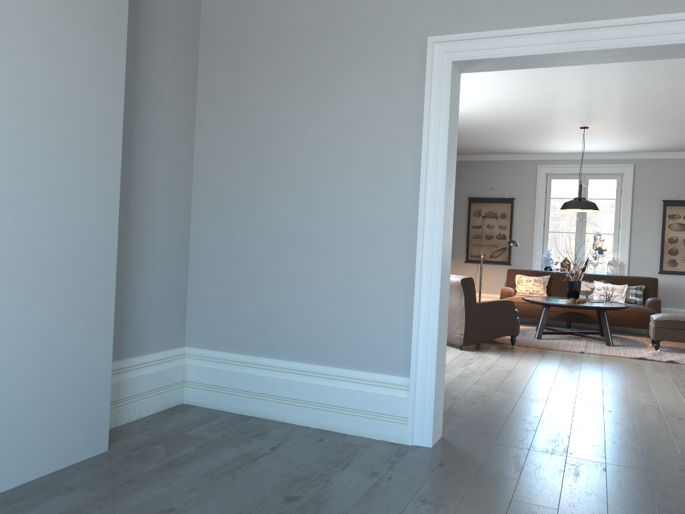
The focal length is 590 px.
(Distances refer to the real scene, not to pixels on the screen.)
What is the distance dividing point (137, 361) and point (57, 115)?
4.95 feet

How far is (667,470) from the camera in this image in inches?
119

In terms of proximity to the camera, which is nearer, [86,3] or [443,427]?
[86,3]

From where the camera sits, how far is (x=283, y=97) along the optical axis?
357 centimetres

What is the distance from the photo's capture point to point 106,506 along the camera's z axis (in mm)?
2300

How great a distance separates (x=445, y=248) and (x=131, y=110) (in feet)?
6.26

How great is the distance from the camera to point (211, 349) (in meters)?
3.77

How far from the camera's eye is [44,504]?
7.54ft

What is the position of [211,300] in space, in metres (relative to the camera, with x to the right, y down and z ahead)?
(-0.84, 0.30, 3.77)

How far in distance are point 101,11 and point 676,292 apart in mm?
9050

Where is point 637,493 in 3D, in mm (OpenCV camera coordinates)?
(1339, 1092, 2697)

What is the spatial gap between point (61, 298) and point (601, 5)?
287 centimetres

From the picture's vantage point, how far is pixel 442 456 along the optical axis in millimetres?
3051

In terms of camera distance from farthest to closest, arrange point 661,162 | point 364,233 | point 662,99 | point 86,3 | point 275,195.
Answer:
1. point 661,162
2. point 662,99
3. point 275,195
4. point 364,233
5. point 86,3

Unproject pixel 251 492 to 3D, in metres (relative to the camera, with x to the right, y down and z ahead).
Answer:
(-0.39, 1.01, 2.50)

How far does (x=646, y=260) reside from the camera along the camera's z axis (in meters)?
9.23

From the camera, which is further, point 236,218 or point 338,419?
point 236,218

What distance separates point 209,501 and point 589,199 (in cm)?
872

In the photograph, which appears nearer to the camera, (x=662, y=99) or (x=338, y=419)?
(x=338, y=419)

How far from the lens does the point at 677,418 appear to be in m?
4.03

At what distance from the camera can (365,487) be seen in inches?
103

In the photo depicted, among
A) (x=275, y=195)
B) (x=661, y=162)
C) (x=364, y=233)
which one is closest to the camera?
(x=364, y=233)

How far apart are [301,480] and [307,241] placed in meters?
1.38
